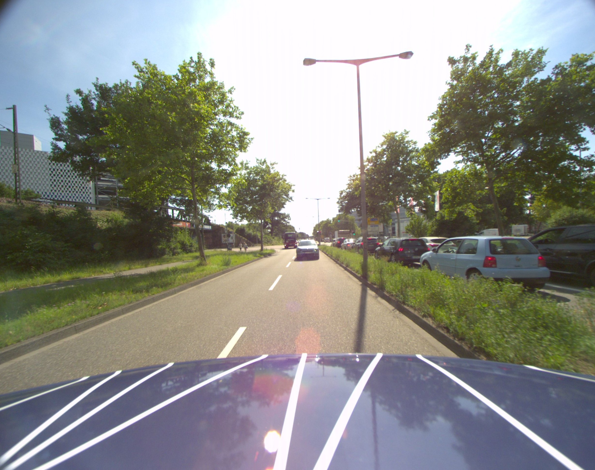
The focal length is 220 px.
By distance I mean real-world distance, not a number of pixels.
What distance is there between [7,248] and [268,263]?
14.7 meters

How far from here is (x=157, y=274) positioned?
12.0 m

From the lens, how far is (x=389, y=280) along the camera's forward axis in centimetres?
632

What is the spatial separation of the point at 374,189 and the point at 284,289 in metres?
23.1

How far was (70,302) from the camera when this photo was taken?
6.37 meters

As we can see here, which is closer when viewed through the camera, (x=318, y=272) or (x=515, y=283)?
(x=515, y=283)

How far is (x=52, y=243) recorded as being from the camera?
48.3 ft

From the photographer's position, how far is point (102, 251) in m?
19.2

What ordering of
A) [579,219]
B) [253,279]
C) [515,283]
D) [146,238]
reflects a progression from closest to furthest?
[515,283]
[253,279]
[579,219]
[146,238]

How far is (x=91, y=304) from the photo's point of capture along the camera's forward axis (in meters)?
5.88

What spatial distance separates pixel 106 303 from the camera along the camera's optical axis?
5.95m

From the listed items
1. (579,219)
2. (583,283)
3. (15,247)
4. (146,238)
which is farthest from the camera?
(146,238)

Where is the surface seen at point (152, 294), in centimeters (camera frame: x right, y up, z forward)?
(-432, -178, 675)

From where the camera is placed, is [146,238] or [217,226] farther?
[217,226]

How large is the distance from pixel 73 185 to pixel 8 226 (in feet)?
241

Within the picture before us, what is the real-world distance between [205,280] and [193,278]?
0.57m

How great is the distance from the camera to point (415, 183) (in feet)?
94.3

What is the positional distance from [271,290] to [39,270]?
1578cm

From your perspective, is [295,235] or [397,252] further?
[295,235]

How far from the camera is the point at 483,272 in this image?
5313 millimetres

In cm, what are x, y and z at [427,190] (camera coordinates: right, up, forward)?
(1433, 489, 2403)

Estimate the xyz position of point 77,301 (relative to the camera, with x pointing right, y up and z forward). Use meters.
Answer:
(-5.94, -1.82, 6.19)

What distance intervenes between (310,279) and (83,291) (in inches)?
304
